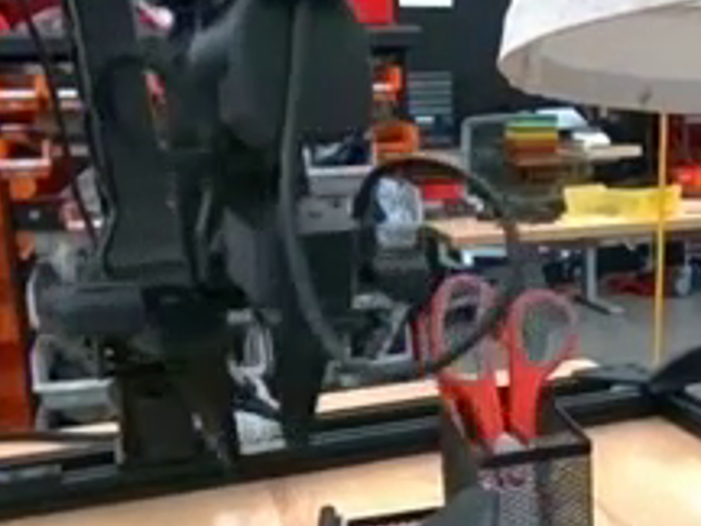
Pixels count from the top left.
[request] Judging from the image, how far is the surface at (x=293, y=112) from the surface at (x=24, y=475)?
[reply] ~0.381 metres.
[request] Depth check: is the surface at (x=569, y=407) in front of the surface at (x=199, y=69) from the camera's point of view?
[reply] No.
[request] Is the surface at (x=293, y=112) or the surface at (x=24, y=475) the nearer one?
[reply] The surface at (x=293, y=112).
